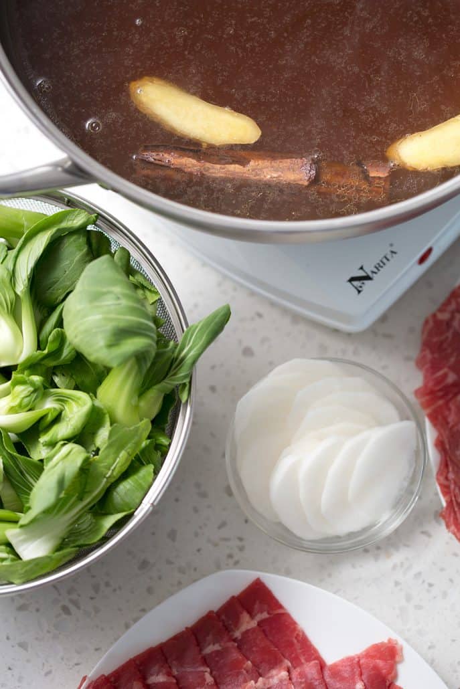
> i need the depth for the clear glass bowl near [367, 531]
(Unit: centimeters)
around 75.9 cm
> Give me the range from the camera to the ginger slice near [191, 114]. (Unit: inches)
around 25.2 in
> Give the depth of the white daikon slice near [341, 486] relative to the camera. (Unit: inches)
around 29.2 in
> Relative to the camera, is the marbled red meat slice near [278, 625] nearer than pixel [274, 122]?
nope
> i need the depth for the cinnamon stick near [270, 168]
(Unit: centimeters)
around 64.1 cm
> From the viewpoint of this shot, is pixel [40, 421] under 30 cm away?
nope
